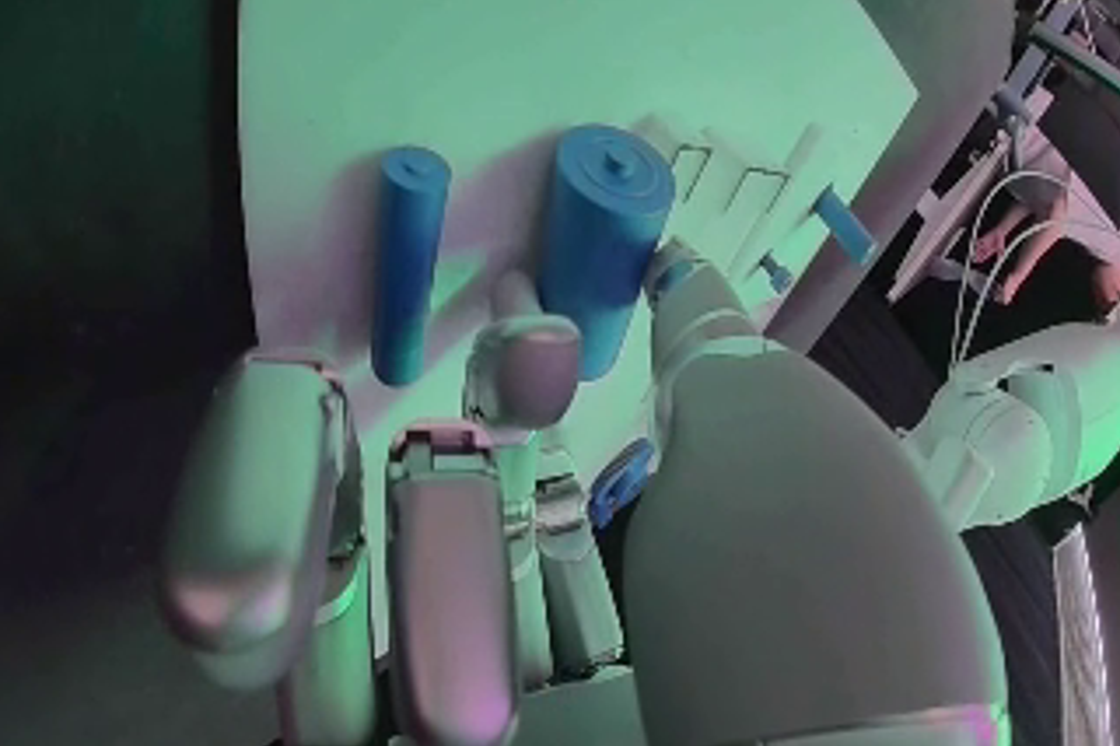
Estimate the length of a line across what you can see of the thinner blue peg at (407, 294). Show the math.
Physical size ~ 4.8 cm
Endpoints: (402, 387), (416, 149)
Size in the image = sqrt((416 - 402)**2 + (387 - 149)**2) = 238 px
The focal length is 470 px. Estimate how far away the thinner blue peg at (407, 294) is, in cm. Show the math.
Depth = focal length * physical size / size in the image = 470 * 4.8 / 238 = 9.5 cm
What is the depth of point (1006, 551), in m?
1.871
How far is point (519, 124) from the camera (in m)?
0.102
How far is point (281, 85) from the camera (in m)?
0.060
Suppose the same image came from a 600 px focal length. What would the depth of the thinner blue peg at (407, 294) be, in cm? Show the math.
Depth = focal length * physical size / size in the image = 600 * 4.8 / 238 = 12.1 cm
